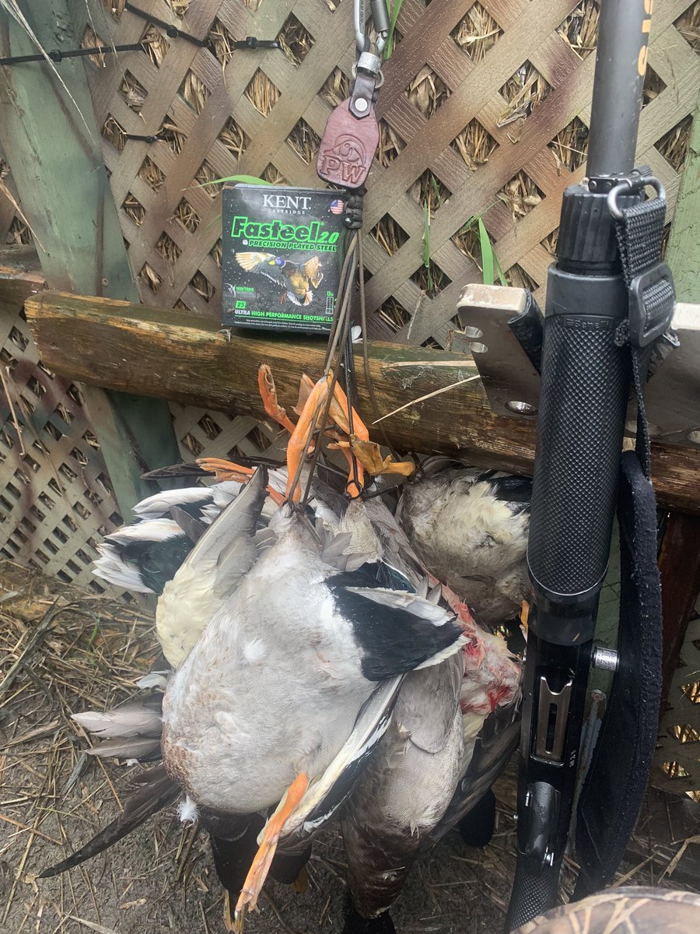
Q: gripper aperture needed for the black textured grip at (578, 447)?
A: 4.2 centimeters
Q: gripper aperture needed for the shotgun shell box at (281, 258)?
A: 9.3 centimeters
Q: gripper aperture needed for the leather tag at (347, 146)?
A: 3.6 centimeters
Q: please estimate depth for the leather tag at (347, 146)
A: 53.6 centimeters
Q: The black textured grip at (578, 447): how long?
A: 15.7 centimeters
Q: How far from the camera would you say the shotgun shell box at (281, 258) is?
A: 62.5 centimeters
